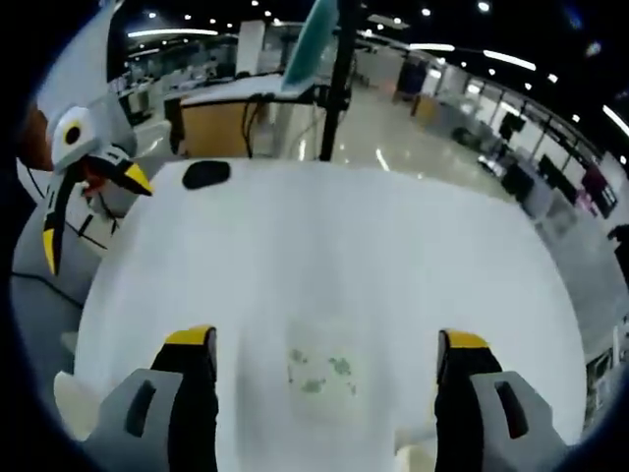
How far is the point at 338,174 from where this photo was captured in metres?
0.41

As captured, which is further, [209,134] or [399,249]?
[209,134]

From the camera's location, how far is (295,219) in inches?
12.24

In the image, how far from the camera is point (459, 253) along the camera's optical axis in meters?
0.32

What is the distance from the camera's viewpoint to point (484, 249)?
34.6cm

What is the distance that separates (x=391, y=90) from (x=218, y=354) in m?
6.63

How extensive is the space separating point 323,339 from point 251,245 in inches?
6.01

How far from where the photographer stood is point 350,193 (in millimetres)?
378

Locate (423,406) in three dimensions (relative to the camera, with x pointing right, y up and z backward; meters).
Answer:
(0.109, -0.186, -0.157)

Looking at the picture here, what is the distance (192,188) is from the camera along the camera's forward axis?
1.057 ft

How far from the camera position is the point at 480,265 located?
31.3 cm

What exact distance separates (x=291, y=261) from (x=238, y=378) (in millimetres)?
156

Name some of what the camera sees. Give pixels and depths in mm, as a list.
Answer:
- tripod pole (340, 74): 389 mm

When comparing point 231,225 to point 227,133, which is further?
point 227,133

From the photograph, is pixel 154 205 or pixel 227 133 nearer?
pixel 154 205

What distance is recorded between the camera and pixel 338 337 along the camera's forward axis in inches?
8.13

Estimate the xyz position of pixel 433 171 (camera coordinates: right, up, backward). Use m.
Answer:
(1.543, 0.961, -2.555)

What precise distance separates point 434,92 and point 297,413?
19.853 feet
